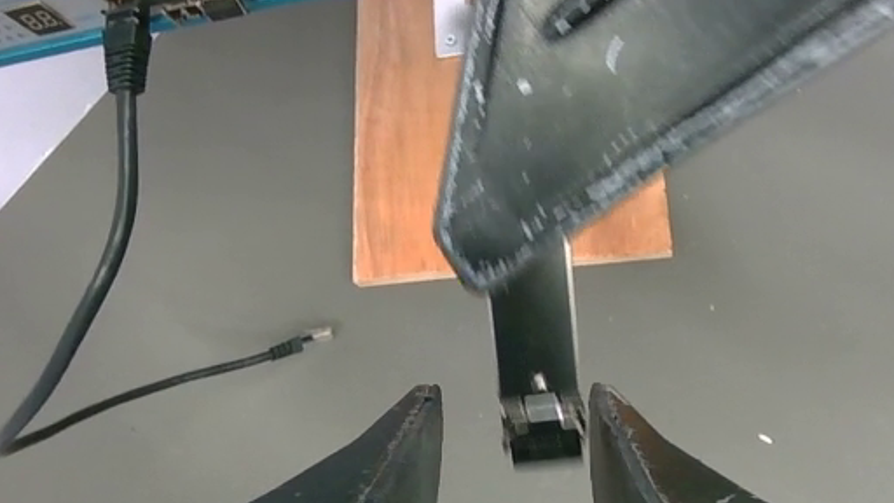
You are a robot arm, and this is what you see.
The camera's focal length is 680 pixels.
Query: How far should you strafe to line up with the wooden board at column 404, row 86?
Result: Maybe 0.084 meters left.
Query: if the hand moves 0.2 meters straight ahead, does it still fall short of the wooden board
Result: yes
